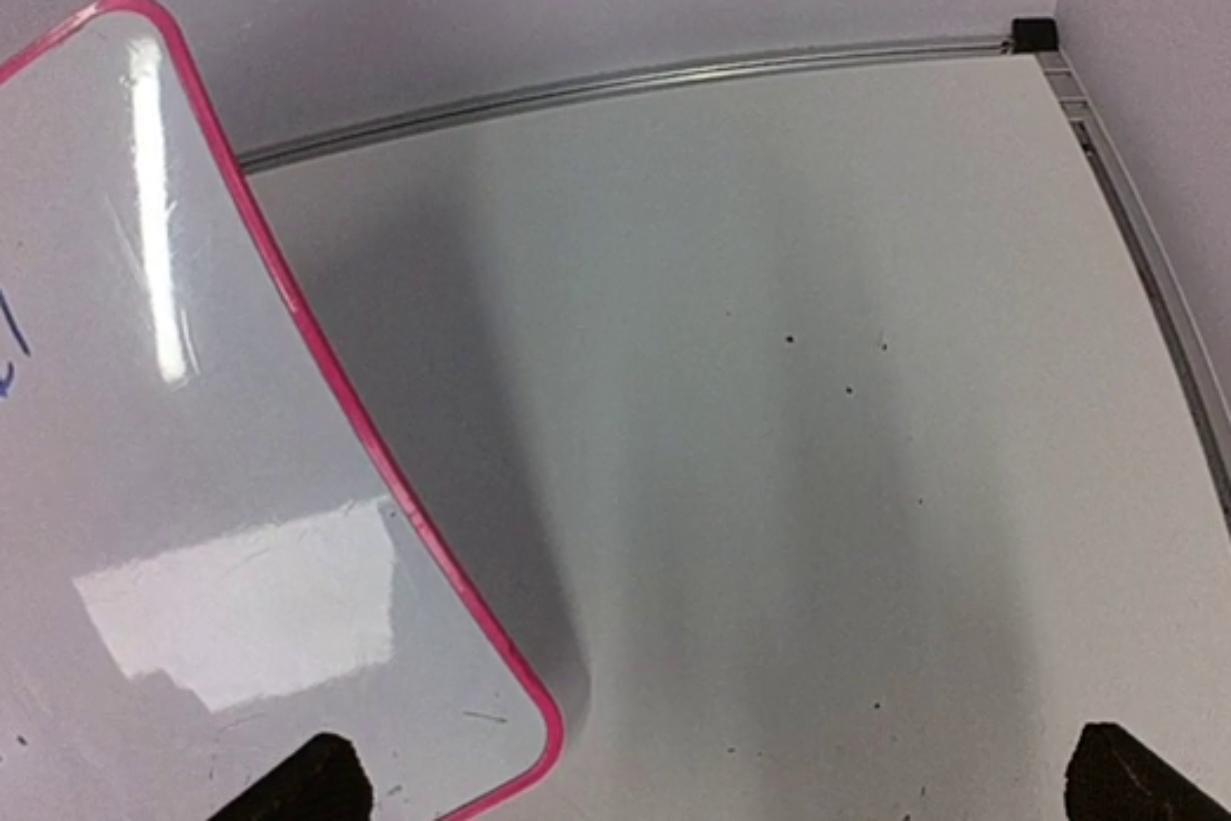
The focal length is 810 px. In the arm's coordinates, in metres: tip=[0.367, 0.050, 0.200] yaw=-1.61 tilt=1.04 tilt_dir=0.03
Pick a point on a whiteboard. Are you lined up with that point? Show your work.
Whiteboard: at (220, 574)
Going straight down, the gripper lands at: (789, 816)
Error right in the picture ≈ -0.170 m
Error up in the picture ≈ 0.057 m
Picture right, in the arm's axes = (cos(yaw), sin(yaw)) = (cos(-1.61), sin(-1.61)) = (-0.039, -0.999)
Picture up, in the arm's axes = (-sin(yaw), cos(yaw)) = (0.999, -0.039)
Move = error right × picture right + error up × picture up = -0.170 × (-0.039, -0.999) + 0.057 × (0.999, -0.039) = (0.064, 0.168) m
Target = tip + move = (0.367, 0.050) + (0.064, 0.168) = (0.431, 0.218) m
Distance to move = √(0.064² + 0.168²) = 0.180 m
Lined up (within 0.02 m)? 0.180 ≥ 0.02, so no
